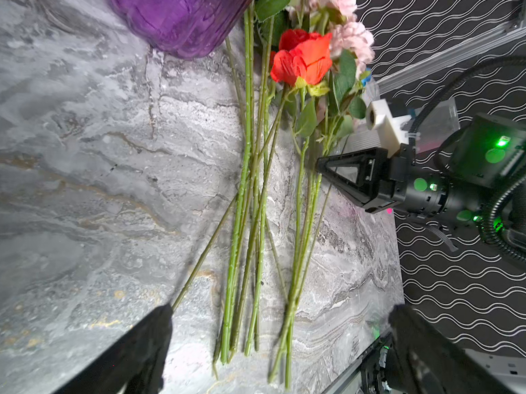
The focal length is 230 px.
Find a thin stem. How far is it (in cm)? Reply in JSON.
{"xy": [215, 235], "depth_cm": 21.6}
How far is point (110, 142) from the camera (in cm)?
16.6
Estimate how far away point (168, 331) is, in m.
0.093
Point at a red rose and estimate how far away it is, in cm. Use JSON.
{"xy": [301, 58], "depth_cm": 25.2}
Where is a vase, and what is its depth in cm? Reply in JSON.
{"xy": [158, 21], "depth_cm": 19.2}
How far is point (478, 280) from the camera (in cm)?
61.6
